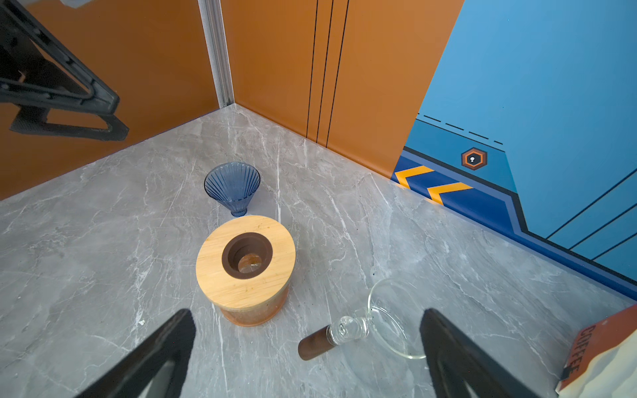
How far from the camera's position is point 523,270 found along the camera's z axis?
0.415 m

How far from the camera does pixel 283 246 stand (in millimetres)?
290

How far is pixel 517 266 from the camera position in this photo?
42.2 cm

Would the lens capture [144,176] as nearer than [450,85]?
No

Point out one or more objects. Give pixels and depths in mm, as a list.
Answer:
- brown handle (317,342): 247 mm

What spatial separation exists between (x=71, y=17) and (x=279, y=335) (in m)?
0.674

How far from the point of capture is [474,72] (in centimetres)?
38.9

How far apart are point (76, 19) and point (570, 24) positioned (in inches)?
32.97

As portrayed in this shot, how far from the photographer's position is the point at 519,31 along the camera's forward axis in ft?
1.101

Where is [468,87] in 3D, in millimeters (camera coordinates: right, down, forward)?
(285, -178, 404)

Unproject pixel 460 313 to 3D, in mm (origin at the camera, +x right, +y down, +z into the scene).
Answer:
(236, 180, 353)

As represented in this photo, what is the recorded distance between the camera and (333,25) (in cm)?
48.4

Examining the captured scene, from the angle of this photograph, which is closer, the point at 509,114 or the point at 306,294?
the point at 306,294

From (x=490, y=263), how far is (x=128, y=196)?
0.719 meters

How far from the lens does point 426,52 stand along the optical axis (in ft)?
1.358

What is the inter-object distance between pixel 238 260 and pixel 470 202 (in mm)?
507

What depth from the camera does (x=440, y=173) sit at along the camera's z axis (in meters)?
0.511

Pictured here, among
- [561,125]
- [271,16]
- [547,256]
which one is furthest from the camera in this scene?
[271,16]
